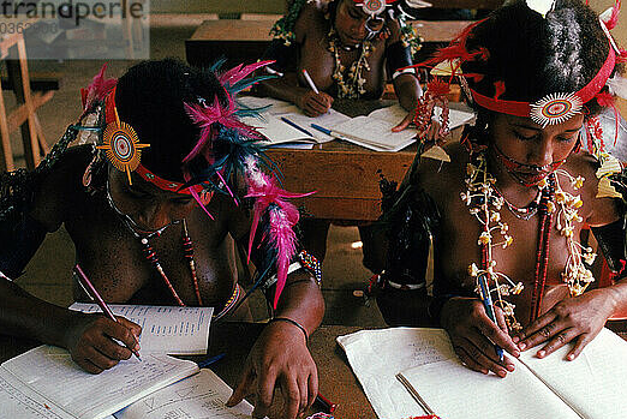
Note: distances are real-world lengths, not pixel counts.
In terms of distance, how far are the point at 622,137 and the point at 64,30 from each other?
5373 mm

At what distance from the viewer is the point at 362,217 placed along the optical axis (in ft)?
8.29

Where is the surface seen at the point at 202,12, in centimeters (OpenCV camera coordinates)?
(-115, -204, 742)

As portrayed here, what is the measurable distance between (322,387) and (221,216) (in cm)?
46

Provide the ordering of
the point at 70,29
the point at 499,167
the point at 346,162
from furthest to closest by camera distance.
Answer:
the point at 70,29 > the point at 346,162 > the point at 499,167

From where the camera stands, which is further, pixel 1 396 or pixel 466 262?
pixel 466 262

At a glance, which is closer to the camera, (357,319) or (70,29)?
(357,319)

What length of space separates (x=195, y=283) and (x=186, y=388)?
1.20 feet

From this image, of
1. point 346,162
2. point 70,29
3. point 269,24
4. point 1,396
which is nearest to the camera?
point 1,396

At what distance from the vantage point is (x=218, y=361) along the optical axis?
1239 mm

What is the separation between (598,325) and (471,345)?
0.25m

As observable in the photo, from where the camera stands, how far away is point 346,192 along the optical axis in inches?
95.5

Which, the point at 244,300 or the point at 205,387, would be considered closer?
the point at 205,387

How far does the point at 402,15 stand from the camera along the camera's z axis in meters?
2.78

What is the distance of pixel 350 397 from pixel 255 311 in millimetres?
1632

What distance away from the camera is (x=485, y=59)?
129 centimetres

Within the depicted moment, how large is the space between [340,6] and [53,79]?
224 centimetres

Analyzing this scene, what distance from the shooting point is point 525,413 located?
110 centimetres

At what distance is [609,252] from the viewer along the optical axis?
149 cm

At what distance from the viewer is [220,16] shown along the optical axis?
23.9 ft

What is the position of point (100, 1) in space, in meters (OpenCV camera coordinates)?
(-2.01, -1.96, 6.77)

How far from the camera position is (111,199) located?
53.1 inches

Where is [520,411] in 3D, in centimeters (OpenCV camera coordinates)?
(32, 32, 111)
